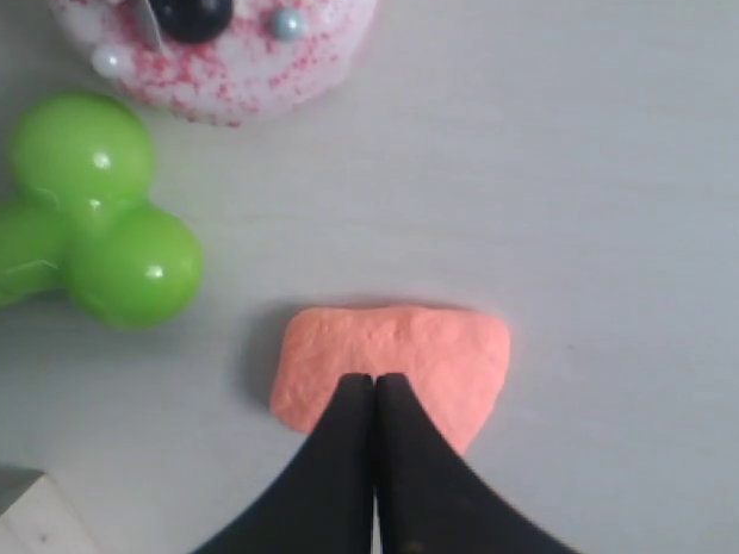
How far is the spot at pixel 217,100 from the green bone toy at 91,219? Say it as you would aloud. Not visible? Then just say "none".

Four centimetres

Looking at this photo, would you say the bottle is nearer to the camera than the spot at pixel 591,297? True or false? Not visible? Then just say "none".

none

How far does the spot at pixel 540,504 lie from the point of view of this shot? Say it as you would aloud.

Seventeen centimetres

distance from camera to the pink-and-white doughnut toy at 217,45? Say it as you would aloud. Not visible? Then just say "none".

Eleven centimetres

